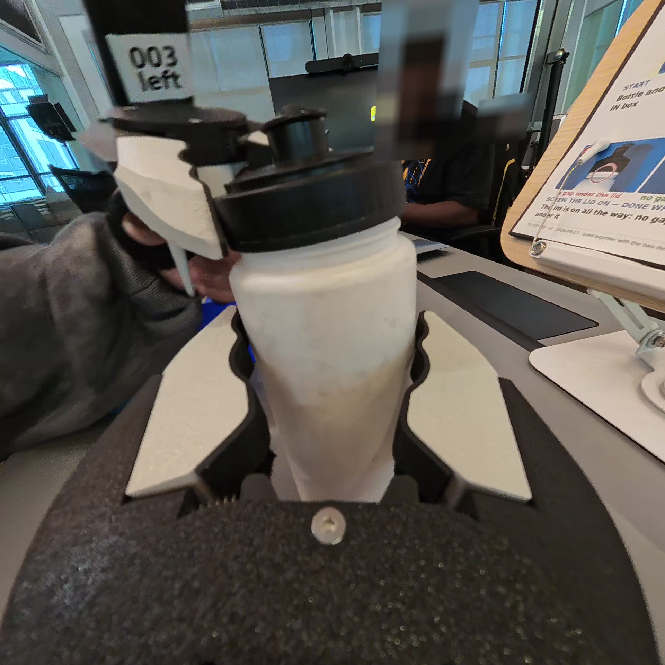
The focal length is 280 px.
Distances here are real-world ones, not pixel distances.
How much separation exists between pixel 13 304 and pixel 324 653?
0.996ft

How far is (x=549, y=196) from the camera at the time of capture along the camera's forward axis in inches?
9.83

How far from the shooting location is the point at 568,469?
0.062 metres

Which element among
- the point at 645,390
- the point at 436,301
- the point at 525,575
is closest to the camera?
the point at 525,575

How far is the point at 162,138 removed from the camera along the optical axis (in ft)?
0.425

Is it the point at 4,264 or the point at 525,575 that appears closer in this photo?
the point at 525,575

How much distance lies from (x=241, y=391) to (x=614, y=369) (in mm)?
366

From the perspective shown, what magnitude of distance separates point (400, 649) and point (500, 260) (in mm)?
1482

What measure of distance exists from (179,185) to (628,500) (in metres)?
0.304

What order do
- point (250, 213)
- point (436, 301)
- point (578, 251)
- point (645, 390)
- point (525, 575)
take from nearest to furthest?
point (525, 575), point (250, 213), point (578, 251), point (645, 390), point (436, 301)

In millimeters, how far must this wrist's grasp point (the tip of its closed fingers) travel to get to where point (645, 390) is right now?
300

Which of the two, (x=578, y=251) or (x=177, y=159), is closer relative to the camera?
(x=177, y=159)

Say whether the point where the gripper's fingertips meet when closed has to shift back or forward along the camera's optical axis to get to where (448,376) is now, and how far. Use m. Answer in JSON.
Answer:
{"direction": "back", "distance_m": 0.056}

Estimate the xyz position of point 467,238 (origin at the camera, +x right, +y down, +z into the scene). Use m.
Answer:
(0.542, -0.378, 1.119)

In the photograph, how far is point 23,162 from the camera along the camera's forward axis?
3.872 m

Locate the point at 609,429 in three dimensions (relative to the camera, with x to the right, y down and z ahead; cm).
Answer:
(22.6, 7.9, 22.8)

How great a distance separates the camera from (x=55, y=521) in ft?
0.172

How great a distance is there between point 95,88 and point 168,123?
556.2 centimetres

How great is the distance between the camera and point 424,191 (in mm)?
1174

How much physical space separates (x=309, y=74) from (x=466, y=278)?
3774mm

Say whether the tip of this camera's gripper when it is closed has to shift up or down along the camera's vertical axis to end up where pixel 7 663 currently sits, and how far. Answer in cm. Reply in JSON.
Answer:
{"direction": "down", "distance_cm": 5.6}

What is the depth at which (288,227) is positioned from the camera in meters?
0.074

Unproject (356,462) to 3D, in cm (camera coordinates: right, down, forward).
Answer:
(1.0, 5.6, 11.9)

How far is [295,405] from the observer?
0.108 m

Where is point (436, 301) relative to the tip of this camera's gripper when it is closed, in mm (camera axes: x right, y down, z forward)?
(178, -42, 331)

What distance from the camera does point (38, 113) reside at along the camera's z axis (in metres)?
2.550

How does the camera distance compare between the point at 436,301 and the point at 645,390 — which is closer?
the point at 645,390
